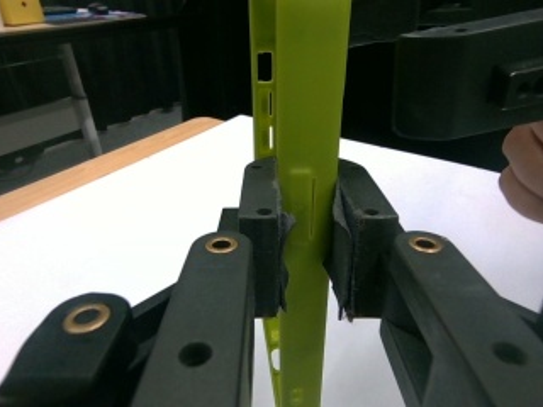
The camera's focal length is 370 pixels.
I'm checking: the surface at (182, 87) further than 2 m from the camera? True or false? false
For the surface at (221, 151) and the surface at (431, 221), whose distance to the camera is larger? the surface at (221, 151)
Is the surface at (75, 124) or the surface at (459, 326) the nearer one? the surface at (459, 326)
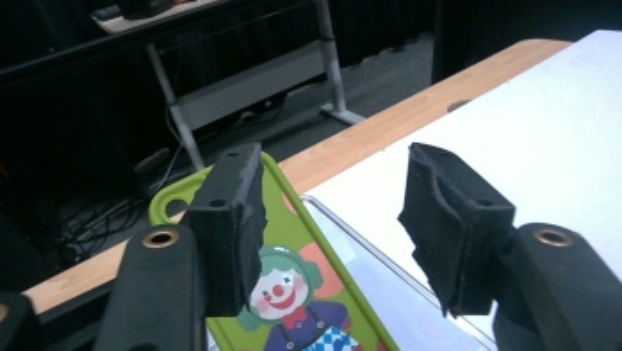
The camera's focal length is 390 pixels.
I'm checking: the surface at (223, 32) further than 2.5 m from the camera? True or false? false
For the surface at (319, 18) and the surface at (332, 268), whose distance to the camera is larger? the surface at (319, 18)
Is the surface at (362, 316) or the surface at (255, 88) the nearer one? the surface at (362, 316)
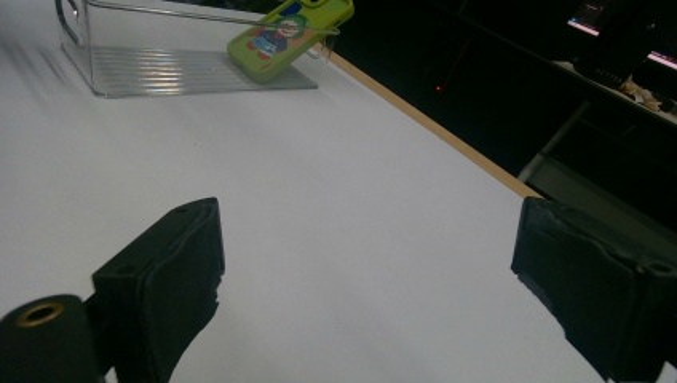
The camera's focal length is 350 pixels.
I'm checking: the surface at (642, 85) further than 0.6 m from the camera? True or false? true
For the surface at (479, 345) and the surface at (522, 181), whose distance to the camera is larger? the surface at (522, 181)
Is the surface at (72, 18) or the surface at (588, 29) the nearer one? the surface at (72, 18)
